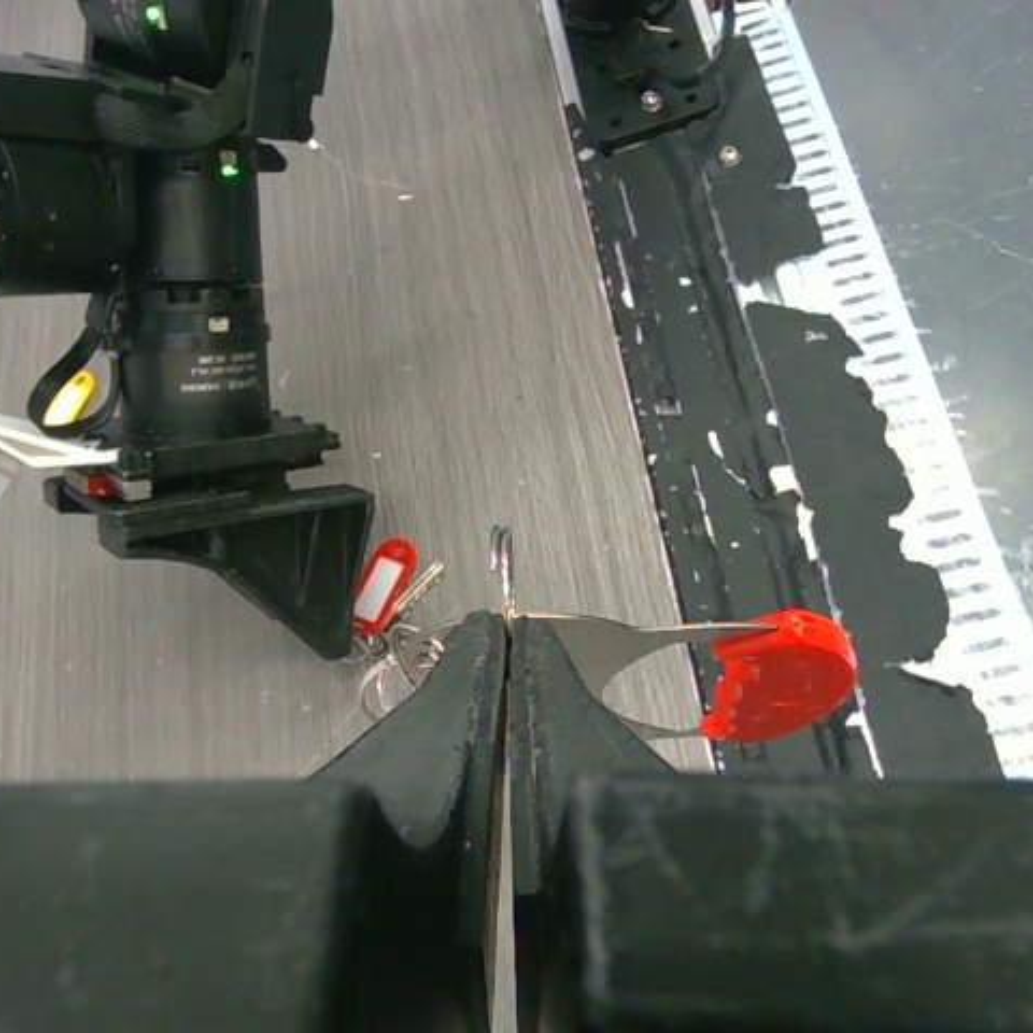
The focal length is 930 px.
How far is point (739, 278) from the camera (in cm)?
44.2
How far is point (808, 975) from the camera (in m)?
0.030
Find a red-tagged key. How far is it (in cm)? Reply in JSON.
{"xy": [394, 560], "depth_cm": 43.8}
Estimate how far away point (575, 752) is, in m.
0.089
